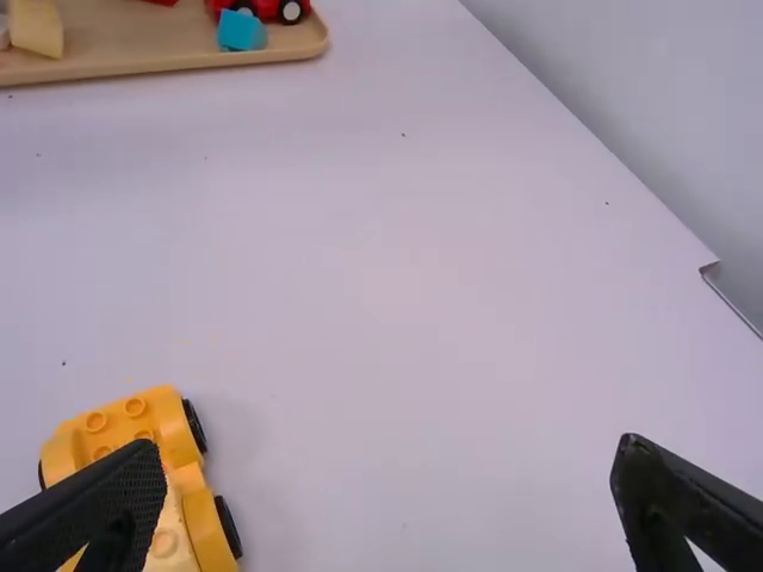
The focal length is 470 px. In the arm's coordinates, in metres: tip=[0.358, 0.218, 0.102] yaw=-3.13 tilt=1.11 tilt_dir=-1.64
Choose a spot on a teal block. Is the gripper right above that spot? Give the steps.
Teal block: pixel (242, 31)
Where the gripper would land: (340, 560)
Error right in the image ≈ -0.106 m
Error up in the image ≈ 0.391 m
Image right, in the arm's axes = (cos(yaw), sin(yaw)) = (cos(-3.13), sin(-3.13)) = (-1.000, -0.012)
Image up, in the arm's axes = (-sin(yaw), cos(yaw)) = (0.012, -1.000)
Move = error right * image right + error up * image up = -0.106 * (-1.000, -0.012) + 0.391 * (0.012, -1.000) = (0.111, -0.390) m
Goal = tip + move = (0.358, 0.218) + (0.111, -0.390) = (0.469, -0.172) m
Length of the move = sqrt(0.111^2 + (-0.390)^2) = 0.405 m
Lined up (within 0.02 m)? 0.405 >= 0.02, so no
